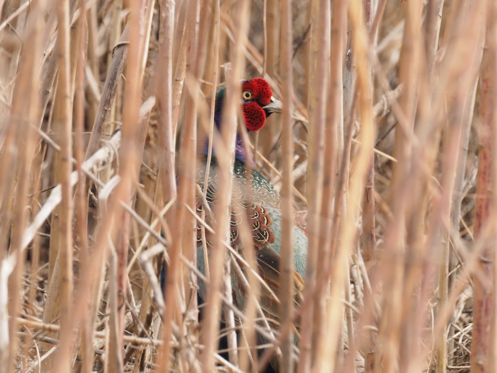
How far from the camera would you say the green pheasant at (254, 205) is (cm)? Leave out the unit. 89
